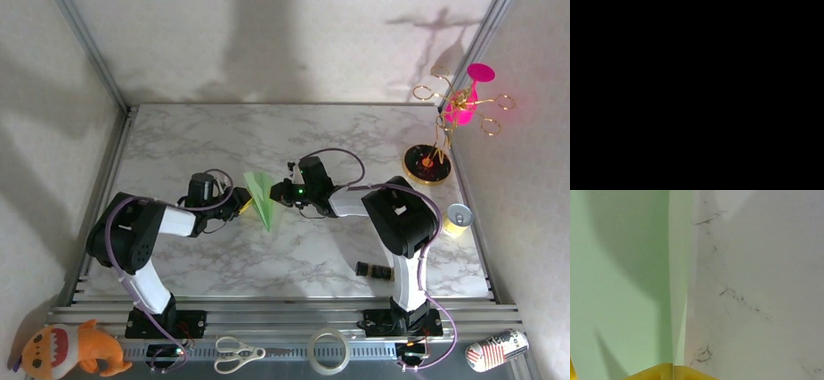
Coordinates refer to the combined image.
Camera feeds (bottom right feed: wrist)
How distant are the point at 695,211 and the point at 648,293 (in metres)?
0.058

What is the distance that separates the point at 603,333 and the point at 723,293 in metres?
0.060

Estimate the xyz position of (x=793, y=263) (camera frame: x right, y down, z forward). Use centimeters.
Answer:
(3.7, -0.8, 10.8)

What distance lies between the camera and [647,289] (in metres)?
0.120

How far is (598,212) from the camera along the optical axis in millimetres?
116

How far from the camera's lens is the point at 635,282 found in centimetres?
11.9

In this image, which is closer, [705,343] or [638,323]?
[638,323]

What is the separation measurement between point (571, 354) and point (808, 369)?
98 mm

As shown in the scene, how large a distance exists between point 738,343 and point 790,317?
0.030 metres

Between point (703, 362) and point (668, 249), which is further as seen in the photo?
point (703, 362)

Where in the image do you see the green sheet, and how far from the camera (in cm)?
[624,286], 11.9 cm

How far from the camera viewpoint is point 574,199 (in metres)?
0.115

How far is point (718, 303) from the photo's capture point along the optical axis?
0.139m

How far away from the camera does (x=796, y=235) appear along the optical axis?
4.23 inches

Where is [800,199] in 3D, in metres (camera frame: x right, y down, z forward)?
(0.039, -0.032, 0.106)

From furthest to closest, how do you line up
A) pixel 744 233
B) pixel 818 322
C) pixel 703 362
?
pixel 703 362 > pixel 744 233 > pixel 818 322

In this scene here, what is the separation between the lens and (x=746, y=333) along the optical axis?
0.412 feet

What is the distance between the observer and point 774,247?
0.114 m
